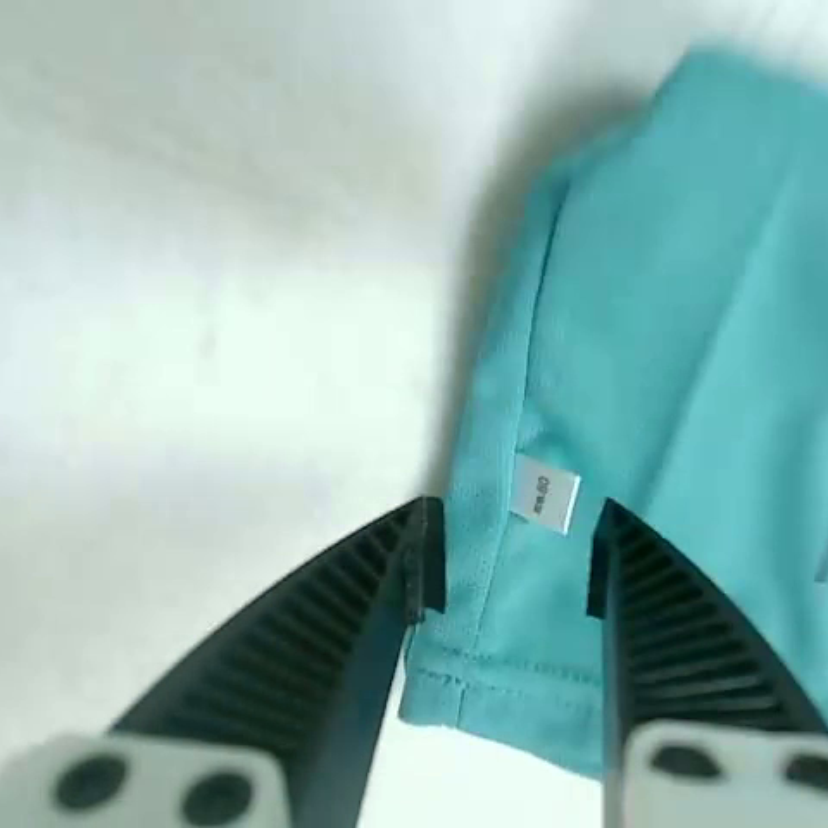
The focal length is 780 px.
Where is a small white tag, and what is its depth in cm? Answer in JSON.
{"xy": [545, 497], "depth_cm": 16.8}
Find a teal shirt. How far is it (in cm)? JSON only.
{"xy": [746, 399], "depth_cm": 16.1}
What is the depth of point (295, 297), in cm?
16.9
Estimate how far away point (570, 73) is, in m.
0.157
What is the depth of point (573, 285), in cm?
14.9
